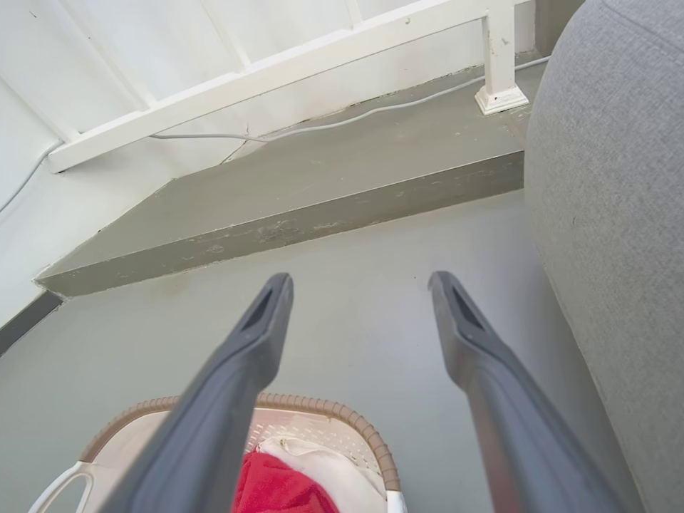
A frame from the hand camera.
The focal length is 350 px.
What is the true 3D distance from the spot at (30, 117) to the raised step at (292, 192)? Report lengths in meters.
0.519 m
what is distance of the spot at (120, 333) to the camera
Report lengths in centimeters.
66.5 cm
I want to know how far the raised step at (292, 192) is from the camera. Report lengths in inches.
24.9 in
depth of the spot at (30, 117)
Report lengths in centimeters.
64.6 cm
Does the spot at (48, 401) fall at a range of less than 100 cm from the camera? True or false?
true
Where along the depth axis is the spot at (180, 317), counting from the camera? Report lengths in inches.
24.9 in
